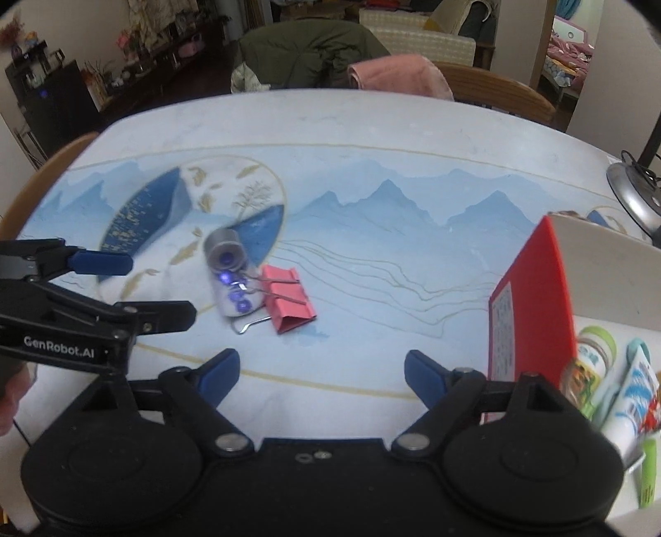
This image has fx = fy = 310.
Input: I'd like the distance from the camera to the point at (x=322, y=131). [metres]
Output: 0.392 m.
Input: Need the farther of the point at (x=88, y=241) and the point at (x=347, y=248) from the camera.
Output: The point at (x=88, y=241).
Input: In this picture, how far from the camera is the point at (x=324, y=371) in metres?
Output: 0.225 m.
